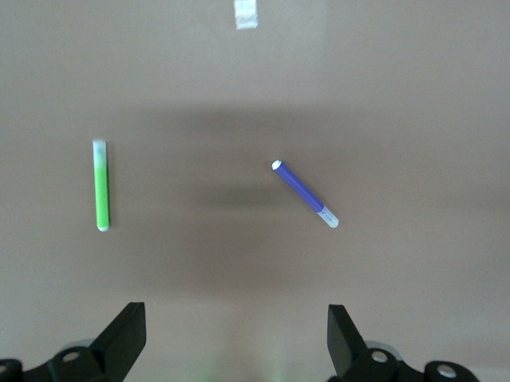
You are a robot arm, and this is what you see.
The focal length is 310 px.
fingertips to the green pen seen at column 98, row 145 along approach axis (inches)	9.8
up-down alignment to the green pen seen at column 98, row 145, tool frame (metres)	0.106 up
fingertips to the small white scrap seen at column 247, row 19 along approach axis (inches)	8.0
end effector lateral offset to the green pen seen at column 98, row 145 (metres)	0.199 to the left
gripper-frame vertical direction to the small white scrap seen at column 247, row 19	up
